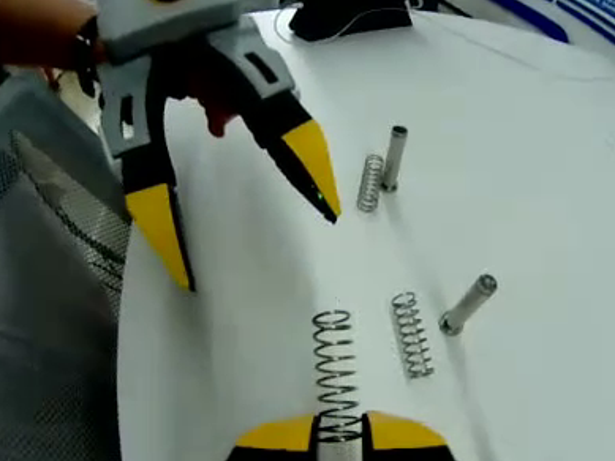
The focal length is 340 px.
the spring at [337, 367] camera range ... 18 cm.
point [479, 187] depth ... 26 cm.
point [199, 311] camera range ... 20 cm.
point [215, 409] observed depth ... 17 cm.
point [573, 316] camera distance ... 19 cm.
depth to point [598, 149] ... 32 cm.
